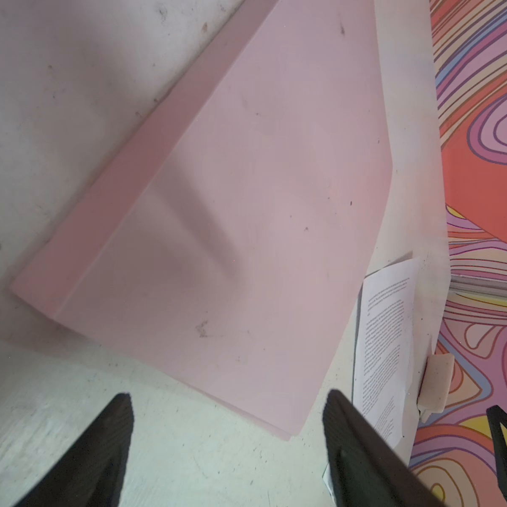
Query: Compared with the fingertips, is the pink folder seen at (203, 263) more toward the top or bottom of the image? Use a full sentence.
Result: The pink folder seen at (203, 263) is closer to the top edge than the fingertips.
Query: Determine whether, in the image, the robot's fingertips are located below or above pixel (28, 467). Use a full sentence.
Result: The robot's fingertips appear above pixel (28, 467) in the image.
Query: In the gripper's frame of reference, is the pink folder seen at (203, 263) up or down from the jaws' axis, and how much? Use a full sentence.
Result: In gripper coordinates, the vertical correction needed to align with the pink folder seen at (203, 263) is 2.7 centimeters up.
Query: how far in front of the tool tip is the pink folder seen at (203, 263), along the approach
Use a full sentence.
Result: The gripper's remaining advance to be level with the pink folder seen at (203, 263) is 4.7 centimeters.
